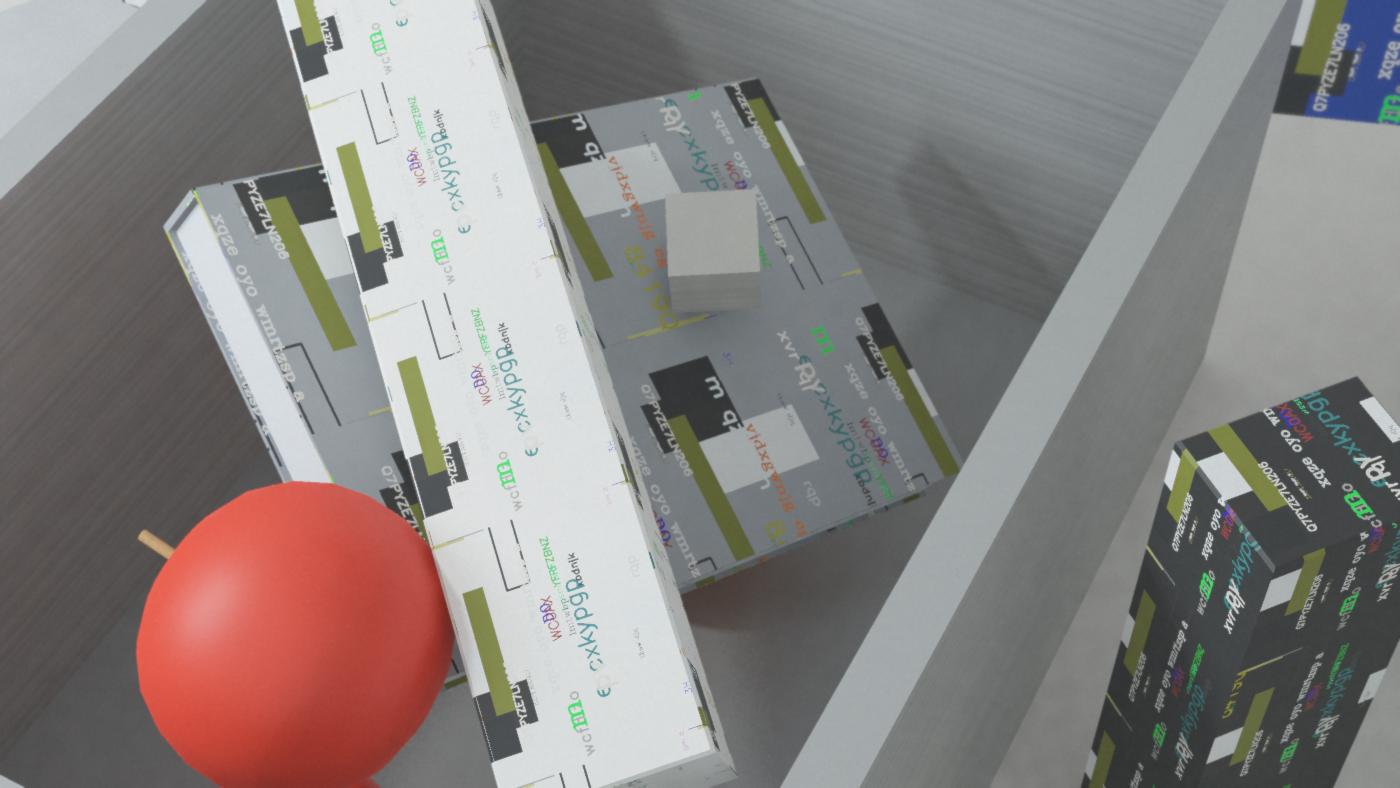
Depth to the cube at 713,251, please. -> 22.1 in.
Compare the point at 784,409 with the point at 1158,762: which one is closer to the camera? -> The point at 1158,762.
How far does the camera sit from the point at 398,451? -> 20.3 in.
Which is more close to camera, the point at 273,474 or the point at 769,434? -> The point at 769,434.
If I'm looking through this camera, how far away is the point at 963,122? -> 26.7 in.
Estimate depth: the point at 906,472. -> 23.7 in.
